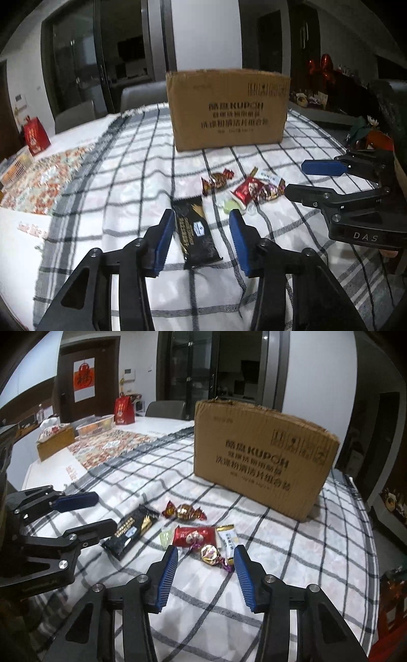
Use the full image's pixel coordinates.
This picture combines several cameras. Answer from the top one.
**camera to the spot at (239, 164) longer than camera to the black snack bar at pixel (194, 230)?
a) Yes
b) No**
a

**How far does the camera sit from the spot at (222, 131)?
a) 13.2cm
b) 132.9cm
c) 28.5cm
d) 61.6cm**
c

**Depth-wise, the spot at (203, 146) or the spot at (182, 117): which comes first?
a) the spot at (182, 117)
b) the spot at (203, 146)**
a

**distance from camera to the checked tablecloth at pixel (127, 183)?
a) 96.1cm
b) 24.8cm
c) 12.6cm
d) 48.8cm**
b

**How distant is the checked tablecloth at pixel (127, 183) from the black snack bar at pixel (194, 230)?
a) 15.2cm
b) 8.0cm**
a

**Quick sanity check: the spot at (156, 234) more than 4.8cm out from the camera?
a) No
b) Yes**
b

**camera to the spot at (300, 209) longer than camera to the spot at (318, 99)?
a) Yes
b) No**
b

